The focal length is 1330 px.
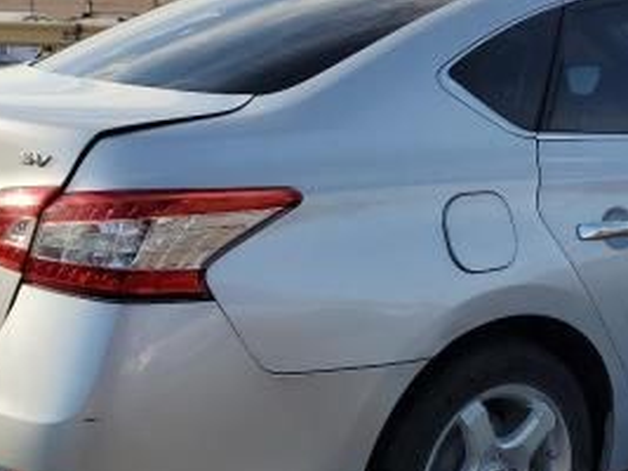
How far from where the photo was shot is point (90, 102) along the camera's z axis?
3210 mm

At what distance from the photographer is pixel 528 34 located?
11.3 ft

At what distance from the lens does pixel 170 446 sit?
2785 mm

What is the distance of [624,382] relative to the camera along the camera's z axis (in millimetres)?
3523

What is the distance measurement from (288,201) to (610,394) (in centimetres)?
117

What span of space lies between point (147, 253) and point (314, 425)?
530 mm

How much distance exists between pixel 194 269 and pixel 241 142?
31 cm

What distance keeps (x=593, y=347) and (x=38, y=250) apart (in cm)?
144

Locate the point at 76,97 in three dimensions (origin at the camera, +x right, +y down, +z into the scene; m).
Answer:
(-0.56, -0.33, 3.30)

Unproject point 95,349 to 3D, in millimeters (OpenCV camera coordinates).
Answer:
(-432, 229, 2727)

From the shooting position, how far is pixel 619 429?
3.57 metres

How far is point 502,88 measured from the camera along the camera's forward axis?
335 centimetres

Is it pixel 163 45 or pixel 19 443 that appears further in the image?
pixel 163 45

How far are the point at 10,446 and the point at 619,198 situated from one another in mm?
1645

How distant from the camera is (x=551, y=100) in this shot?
3.42 metres

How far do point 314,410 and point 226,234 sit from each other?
435 mm

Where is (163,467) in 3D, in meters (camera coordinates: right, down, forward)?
(-0.31, 0.48, 2.79)

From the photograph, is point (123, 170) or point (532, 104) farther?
point (532, 104)

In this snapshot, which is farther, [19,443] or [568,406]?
[568,406]

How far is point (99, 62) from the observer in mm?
3810

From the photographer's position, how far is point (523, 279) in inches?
125
